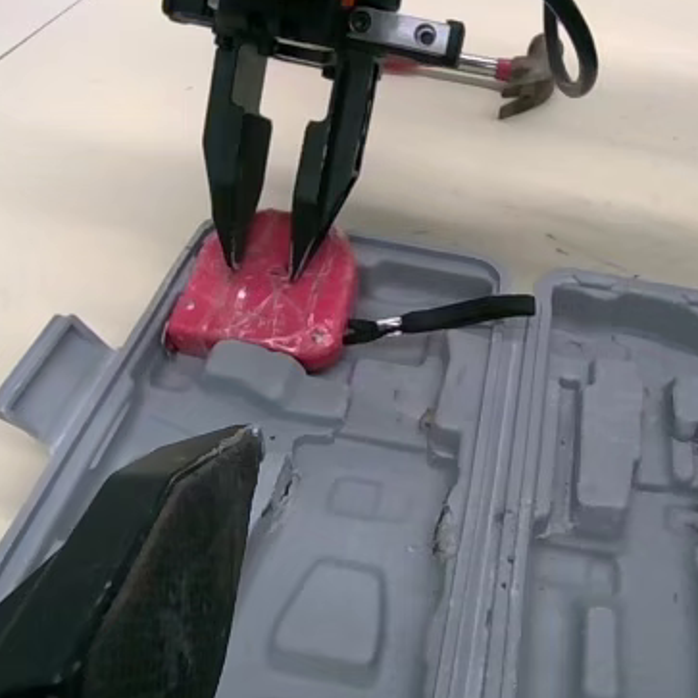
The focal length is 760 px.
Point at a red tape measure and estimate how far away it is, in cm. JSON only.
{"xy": [249, 318], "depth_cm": 25.5}
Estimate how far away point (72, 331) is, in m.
0.228
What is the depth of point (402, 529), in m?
0.225
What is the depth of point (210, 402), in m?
0.247
